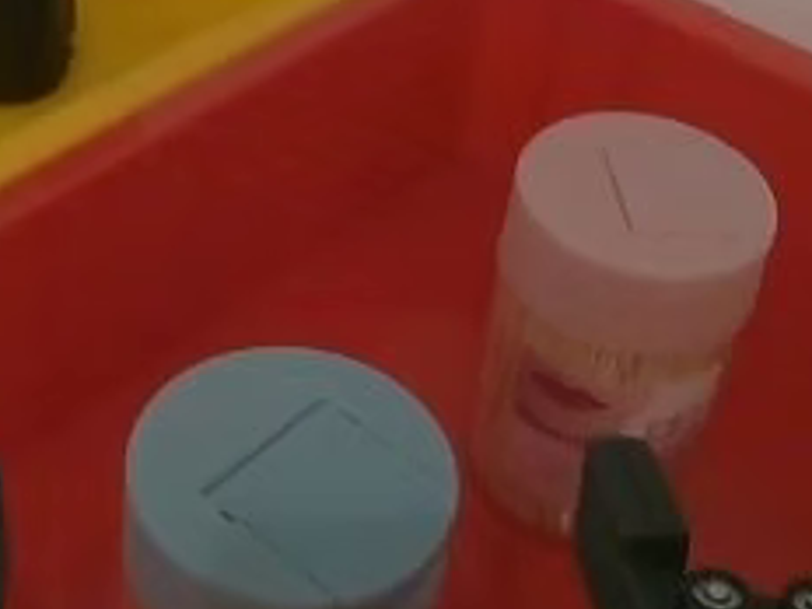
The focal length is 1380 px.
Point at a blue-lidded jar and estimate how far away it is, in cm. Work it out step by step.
Location: (292, 491)
Edge pixels: (127, 556), (446, 556)
Apparent size = 446 − 127 = 319 px
Actual size ≈ 4.4 cm
Distance from the camera = focal length × actual size ÷ apparent size = 1380 × 4.4 ÷ 319 = 19.0 cm
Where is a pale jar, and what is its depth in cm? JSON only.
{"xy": [617, 281], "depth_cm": 23.7}
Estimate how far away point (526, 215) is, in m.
0.247
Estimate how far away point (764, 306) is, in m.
0.324
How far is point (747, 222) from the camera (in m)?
0.243
